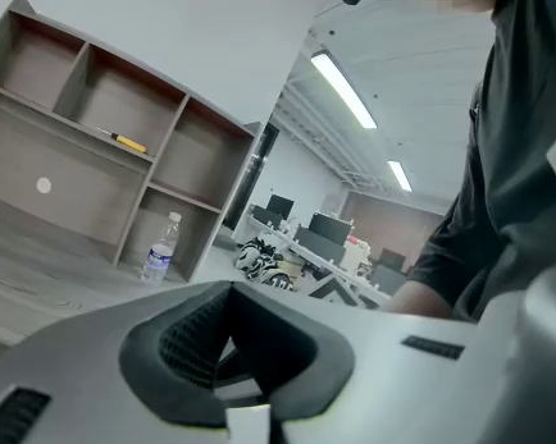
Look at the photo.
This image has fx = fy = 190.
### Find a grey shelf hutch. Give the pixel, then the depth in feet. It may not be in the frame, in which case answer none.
83,118, 1.1ft

